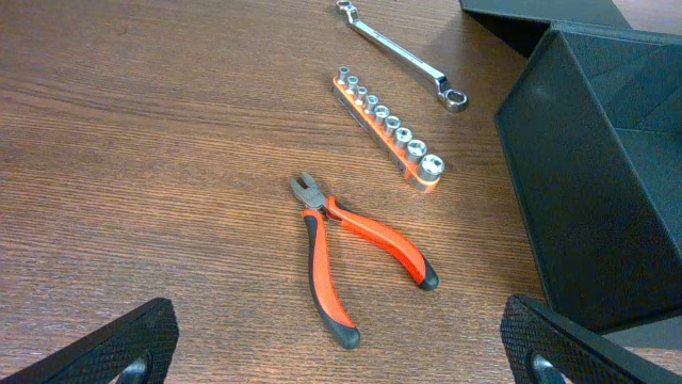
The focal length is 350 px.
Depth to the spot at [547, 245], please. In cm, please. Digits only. 21.4
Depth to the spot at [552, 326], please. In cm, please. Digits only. 7.4
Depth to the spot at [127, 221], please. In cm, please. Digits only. 20.7
